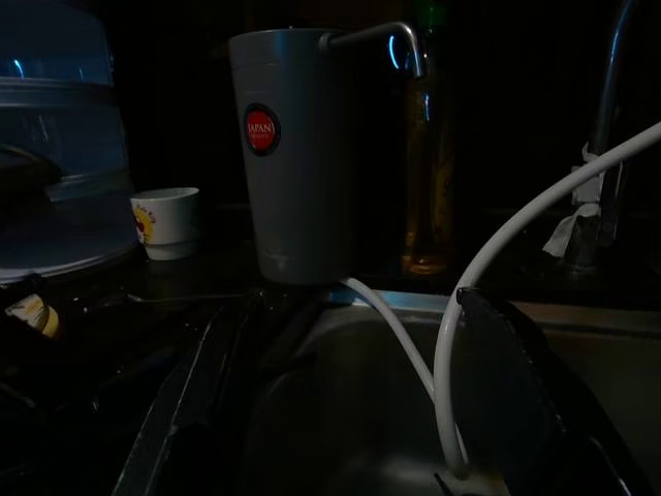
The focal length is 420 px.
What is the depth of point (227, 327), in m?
0.084
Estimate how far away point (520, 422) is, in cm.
7.5
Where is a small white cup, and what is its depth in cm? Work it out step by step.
Position in the image: (163, 212)
Edges: (136, 226), (195, 222)
Apparent size = sqrt((195 - 136)**2 + (226 - 222)**2) = 59 px
Real size ~ 7.1 cm
Distance = focal length * real size / apparent size = 420 * 7.1 / 59 = 50.5 cm
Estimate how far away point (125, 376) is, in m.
0.272
